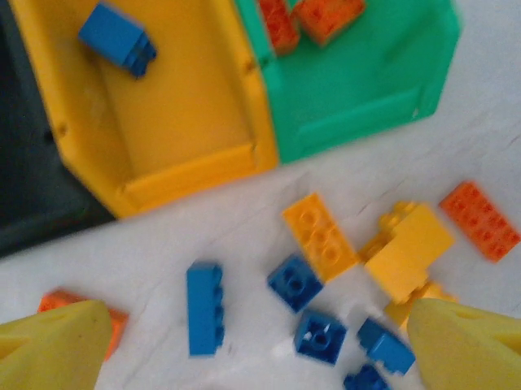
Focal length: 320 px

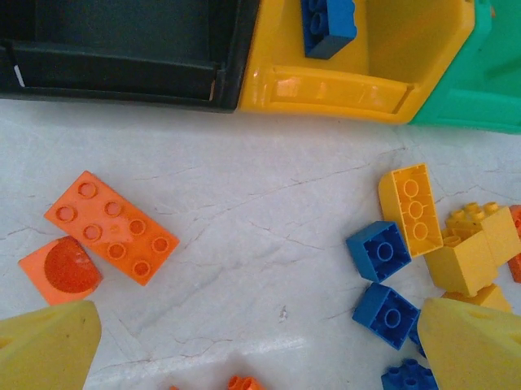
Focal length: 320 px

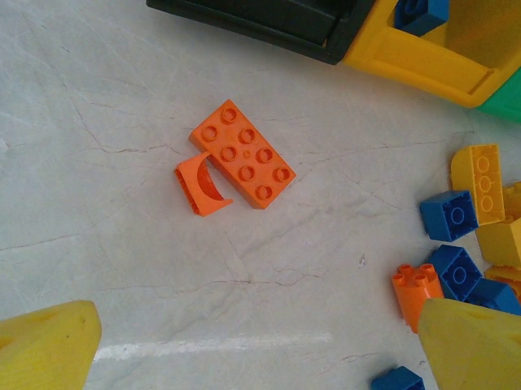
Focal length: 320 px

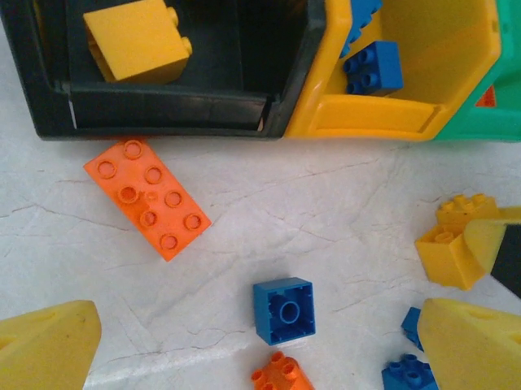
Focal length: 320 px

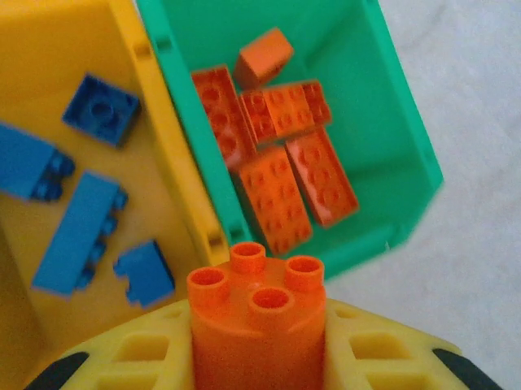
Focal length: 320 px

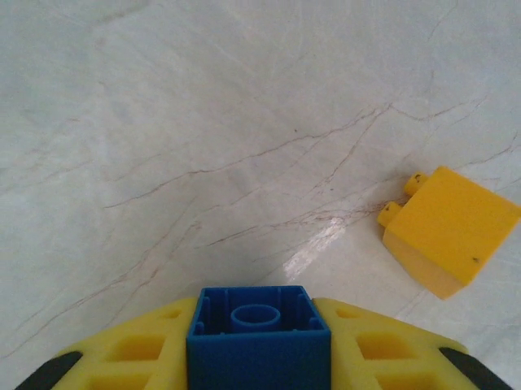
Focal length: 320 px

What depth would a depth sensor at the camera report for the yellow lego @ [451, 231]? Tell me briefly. It's about 0.102 m away.
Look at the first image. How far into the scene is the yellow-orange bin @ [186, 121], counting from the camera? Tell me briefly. Roughly 0.257 m.
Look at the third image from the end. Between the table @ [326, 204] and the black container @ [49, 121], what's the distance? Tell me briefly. They're about 0.171 m apart.
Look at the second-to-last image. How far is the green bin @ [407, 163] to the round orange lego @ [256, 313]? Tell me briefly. 0.148 m
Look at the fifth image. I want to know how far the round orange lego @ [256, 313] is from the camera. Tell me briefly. 0.059 m, roughly.
